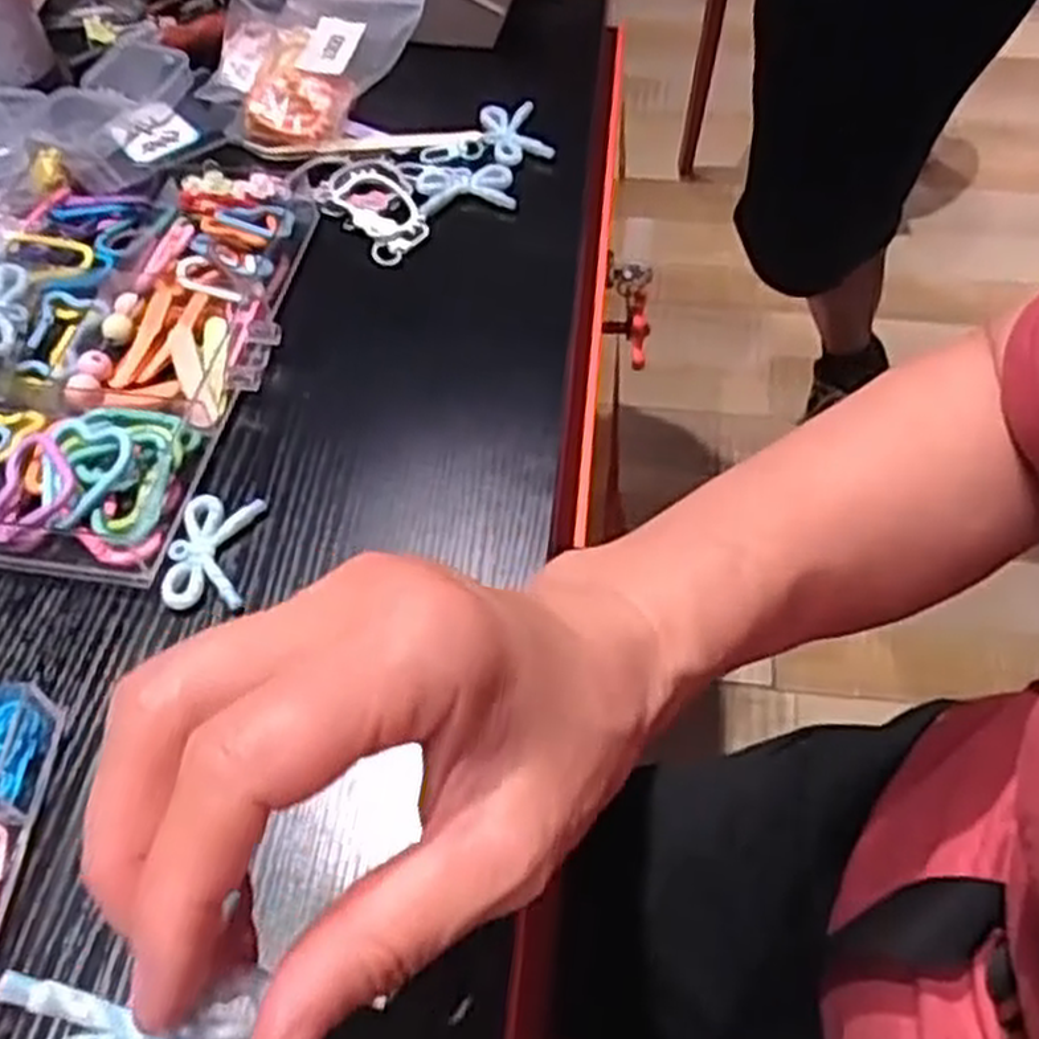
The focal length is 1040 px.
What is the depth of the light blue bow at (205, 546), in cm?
38.4
